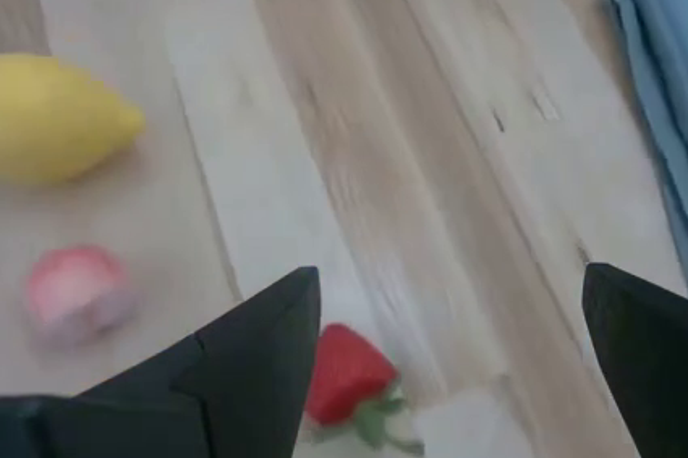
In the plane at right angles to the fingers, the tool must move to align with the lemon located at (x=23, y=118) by 0.128 m to the left and 0.021 m up.
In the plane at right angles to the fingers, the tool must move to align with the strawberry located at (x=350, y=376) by 0.028 m to the left and 0.056 m down.
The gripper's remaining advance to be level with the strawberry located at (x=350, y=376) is 0.039 m.
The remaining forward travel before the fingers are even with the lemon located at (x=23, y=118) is 0.062 m.
